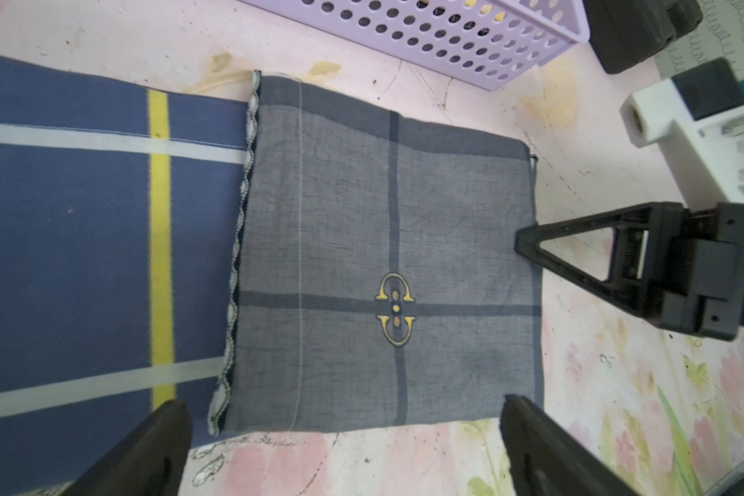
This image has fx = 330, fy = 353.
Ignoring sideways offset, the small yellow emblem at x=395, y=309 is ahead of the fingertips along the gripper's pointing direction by ten centimetres.
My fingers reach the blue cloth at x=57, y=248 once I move thirteen centimetres left, two centimetres up and six centimetres forward.
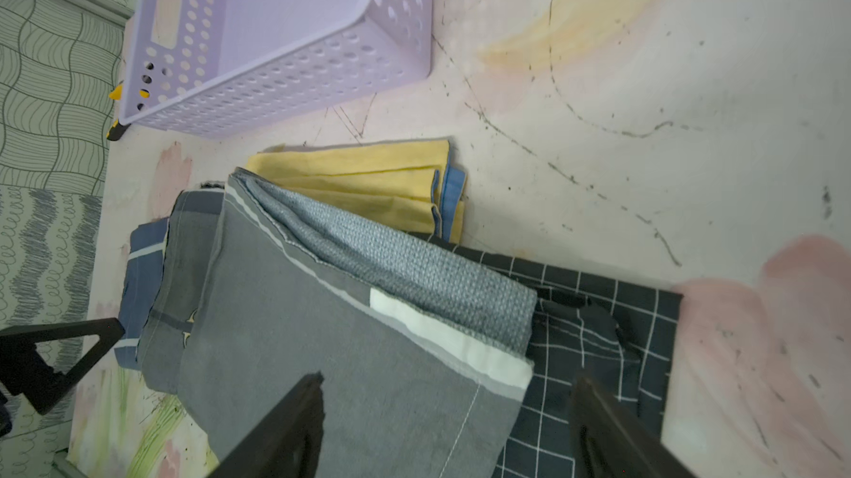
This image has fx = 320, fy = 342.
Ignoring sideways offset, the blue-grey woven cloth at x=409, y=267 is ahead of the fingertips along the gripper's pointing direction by eight centimetres.
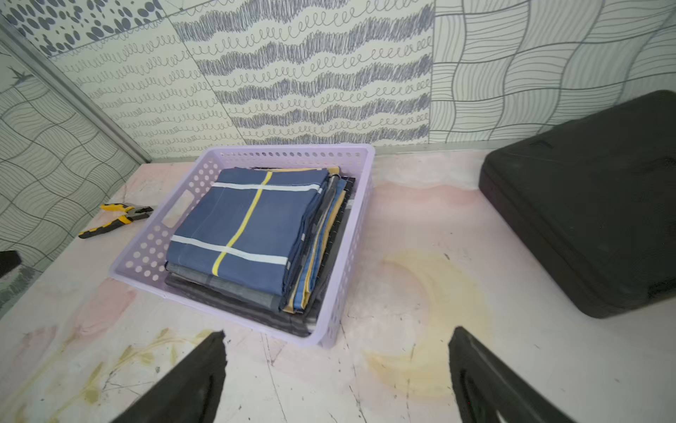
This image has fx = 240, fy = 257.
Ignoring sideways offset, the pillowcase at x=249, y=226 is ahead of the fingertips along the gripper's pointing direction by twenty-three centimetres.
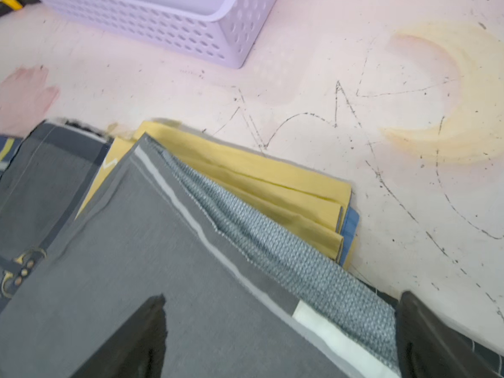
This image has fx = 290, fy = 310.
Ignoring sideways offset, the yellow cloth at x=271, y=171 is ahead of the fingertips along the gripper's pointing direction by seventeen centimetres.
